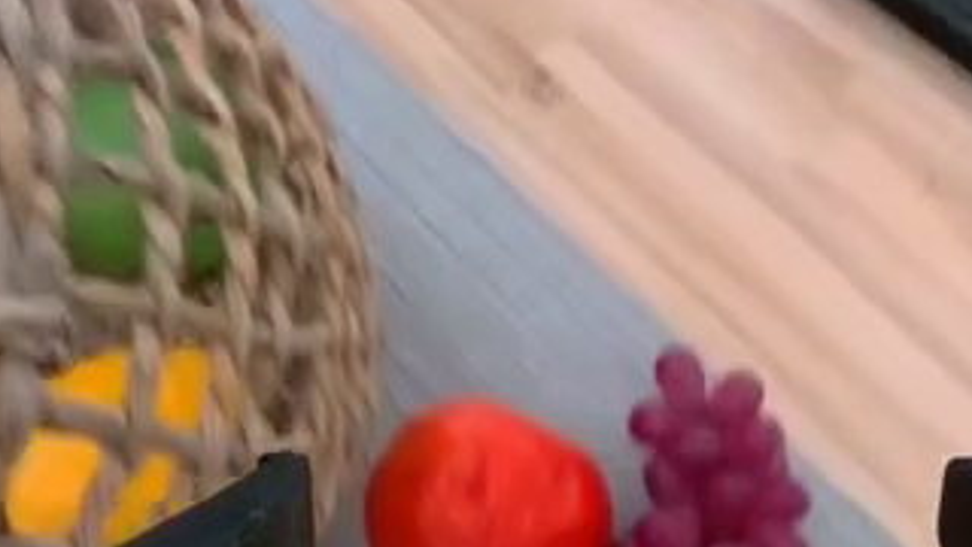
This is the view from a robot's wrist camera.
Taken left-right from the claw, the small red-orange fruit is located 2.9 cm to the left.
Projected onto the approach axis, the distance from the fingertips to the small red-orange fruit comes to 14.7 cm.
In the camera picture, the jaws need to travel toward the small red-orange fruit by going down.
